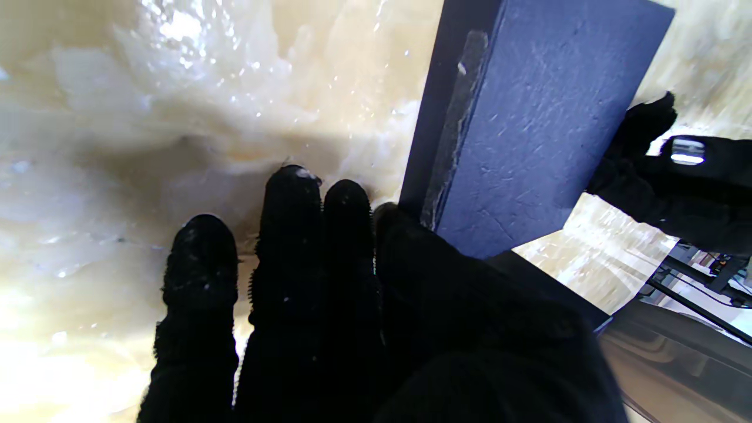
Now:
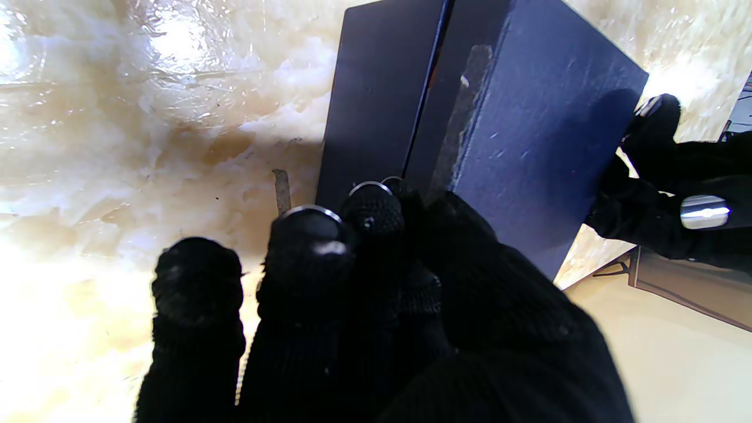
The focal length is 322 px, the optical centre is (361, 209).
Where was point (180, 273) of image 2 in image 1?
on the gripper
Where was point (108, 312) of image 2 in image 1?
out of view
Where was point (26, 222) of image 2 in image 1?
out of view
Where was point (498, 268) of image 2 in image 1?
on the gripper
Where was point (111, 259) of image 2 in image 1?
out of view
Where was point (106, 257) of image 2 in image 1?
out of view
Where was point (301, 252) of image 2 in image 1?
on the gripper
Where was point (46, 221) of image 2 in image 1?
out of view
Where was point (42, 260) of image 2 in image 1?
out of view
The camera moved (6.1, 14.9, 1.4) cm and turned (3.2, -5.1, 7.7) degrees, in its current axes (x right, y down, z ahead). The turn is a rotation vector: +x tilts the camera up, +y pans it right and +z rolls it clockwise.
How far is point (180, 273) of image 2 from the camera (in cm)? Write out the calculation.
In image 1: it moves with the camera, so can't triangulate
Depth by eye ≈ 6.8 cm
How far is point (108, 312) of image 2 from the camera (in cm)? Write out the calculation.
In image 1: out of view, so can't triangulate
Depth by eye ≈ 17.4 cm
